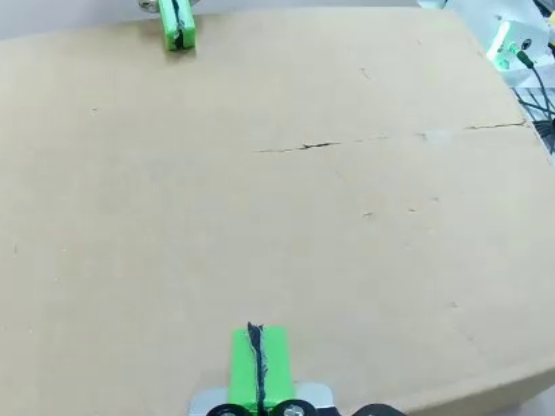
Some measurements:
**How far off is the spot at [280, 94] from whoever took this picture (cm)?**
24.9 centimetres

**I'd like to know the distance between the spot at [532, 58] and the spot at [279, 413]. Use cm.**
78.2 centimetres

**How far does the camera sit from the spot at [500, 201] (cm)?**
21.7 centimetres

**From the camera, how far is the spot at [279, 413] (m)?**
0.101 metres

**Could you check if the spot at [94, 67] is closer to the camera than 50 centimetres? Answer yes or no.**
yes

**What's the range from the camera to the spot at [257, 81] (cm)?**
25.5 centimetres

